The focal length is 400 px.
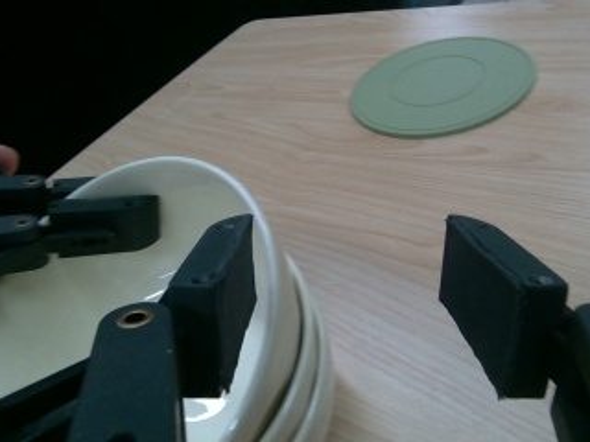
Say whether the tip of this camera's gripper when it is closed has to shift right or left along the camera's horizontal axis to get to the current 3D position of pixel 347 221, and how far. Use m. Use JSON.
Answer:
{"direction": "right", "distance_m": 0.023}

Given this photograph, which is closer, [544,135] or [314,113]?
[544,135]

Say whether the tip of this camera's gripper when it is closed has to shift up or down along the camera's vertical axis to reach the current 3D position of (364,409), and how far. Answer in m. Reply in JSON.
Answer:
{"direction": "down", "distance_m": 0.086}

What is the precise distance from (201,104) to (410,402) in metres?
0.428

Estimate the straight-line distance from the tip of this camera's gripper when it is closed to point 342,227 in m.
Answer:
0.170

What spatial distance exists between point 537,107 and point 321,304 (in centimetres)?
22.3

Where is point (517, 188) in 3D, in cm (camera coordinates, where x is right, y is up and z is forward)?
(14.3, 2.1, 24.9)

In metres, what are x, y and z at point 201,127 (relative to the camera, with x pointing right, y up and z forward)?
(-0.105, 0.106, 0.460)

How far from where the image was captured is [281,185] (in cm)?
33.7

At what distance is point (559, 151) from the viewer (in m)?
0.257

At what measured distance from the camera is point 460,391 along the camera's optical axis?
0.183 meters

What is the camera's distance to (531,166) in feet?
0.843

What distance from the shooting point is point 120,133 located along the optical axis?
530 millimetres

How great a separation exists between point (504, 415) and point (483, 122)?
0.213m

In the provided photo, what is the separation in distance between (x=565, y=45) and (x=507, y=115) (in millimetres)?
108

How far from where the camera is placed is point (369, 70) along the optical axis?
1.342 feet

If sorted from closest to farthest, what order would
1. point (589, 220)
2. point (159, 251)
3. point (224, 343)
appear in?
point (224, 343) < point (159, 251) < point (589, 220)

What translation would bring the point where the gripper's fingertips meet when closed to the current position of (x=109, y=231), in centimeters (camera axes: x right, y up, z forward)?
(-8.9, 0.2, 5.2)

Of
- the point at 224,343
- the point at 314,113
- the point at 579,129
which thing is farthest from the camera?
the point at 314,113

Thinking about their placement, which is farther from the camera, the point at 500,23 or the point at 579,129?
the point at 500,23

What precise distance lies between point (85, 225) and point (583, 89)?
34.1 centimetres

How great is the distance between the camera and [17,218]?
0.473 ft

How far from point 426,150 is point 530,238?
0.359ft

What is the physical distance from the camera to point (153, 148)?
0.466m

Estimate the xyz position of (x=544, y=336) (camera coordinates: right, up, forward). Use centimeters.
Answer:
(4.4, -2.0, 6.8)

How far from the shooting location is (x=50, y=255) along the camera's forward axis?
16.9 cm

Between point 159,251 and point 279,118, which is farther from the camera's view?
point 279,118
